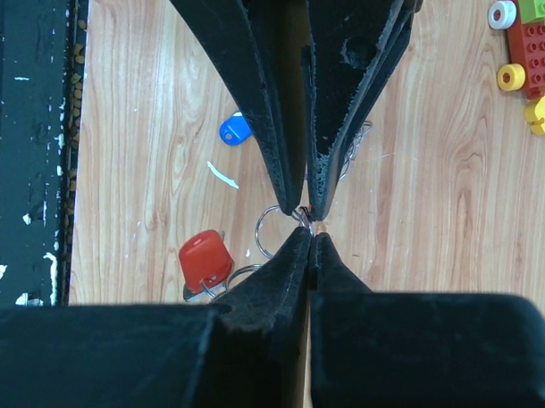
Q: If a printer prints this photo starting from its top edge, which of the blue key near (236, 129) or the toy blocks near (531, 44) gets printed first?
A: the toy blocks
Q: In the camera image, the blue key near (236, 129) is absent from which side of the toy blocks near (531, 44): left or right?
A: right
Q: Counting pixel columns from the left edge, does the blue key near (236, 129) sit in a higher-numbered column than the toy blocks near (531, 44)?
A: no
